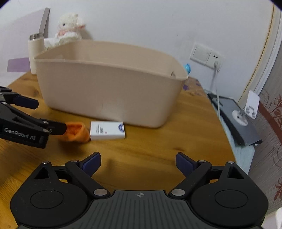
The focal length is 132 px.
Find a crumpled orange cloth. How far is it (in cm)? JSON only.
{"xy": [76, 132], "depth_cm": 18.7}
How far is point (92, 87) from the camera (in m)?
0.185
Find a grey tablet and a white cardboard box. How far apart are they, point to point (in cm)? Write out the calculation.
Grey tablet: at (230, 110), depth ≈ 49.9 cm
White cardboard box: at (107, 130), depth ≈ 21.5 cm
Offset in the image plane ≈ 46.6 cm
Depth offset = 49.9 - 21.5 = 28.4 cm
Straight-line distance = √(offset in the image plane² + depth offset²) = √(46.6² + 28.4²) = 54.6 cm
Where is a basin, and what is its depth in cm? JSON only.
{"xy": [109, 87], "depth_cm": 18.6}
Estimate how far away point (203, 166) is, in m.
0.083
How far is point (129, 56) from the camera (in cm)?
32.8
